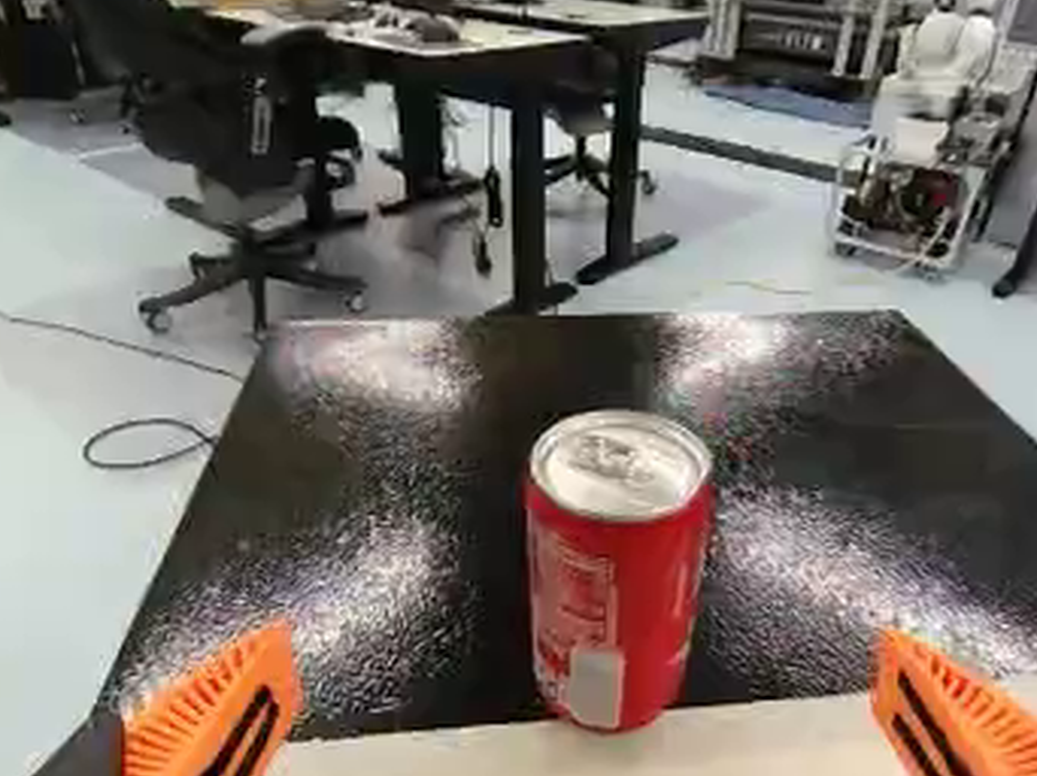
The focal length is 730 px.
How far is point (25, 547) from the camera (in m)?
1.41
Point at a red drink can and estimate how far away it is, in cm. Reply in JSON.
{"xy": [620, 586], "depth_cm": 21.6}
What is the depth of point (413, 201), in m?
3.16
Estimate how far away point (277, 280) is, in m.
2.27
